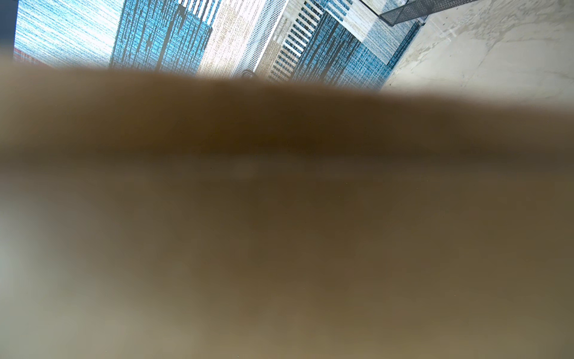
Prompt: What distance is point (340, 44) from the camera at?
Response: about 62.3 cm

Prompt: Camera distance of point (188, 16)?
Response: about 55.9 cm

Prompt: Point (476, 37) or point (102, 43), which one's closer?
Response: point (476, 37)

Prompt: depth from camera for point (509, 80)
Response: about 29.7 cm

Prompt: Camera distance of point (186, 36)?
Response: about 57.7 cm

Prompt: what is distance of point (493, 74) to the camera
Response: about 32.1 cm

